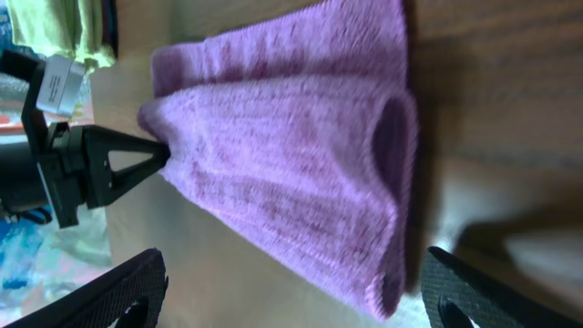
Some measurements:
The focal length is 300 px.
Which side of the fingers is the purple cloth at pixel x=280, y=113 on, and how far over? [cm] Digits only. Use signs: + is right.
-0.4
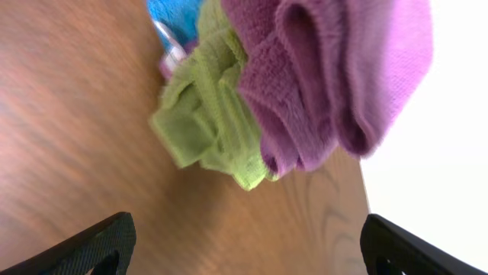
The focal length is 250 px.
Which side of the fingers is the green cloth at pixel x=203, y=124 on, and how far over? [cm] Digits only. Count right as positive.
-2.8
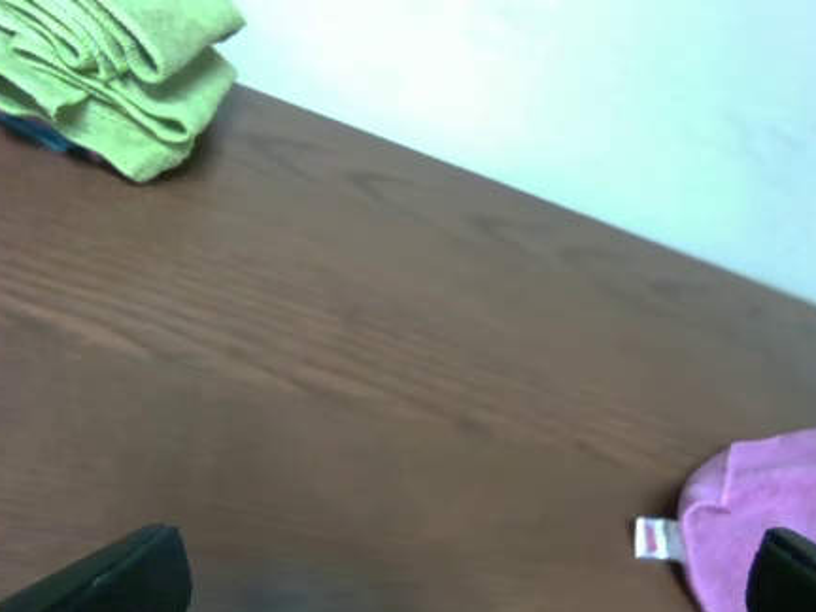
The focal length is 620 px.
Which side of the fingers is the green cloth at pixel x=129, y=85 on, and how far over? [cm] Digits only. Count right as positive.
-19.5
